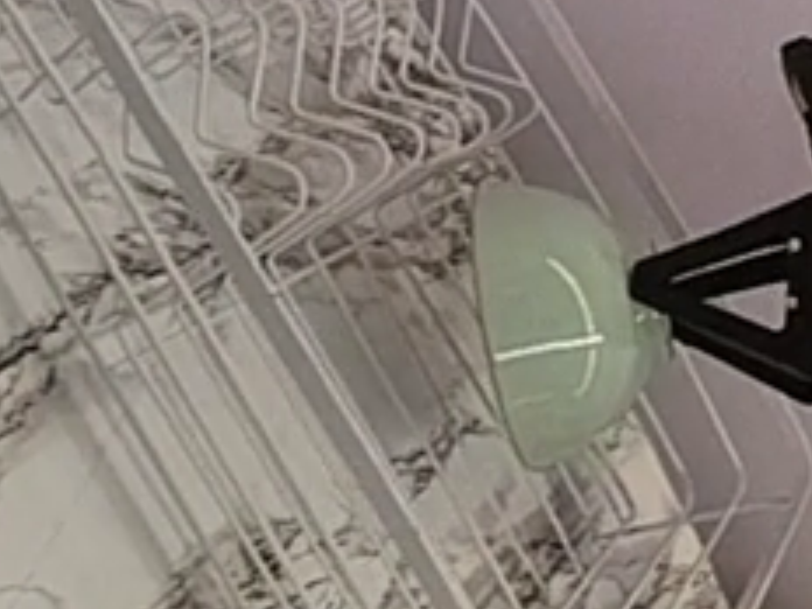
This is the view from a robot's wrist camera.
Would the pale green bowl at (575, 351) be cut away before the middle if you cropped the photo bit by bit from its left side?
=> No.
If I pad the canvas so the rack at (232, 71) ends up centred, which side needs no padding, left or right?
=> Right.
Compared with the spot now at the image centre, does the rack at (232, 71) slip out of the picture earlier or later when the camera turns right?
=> Earlier.
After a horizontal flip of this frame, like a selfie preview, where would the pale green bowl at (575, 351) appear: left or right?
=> Left.
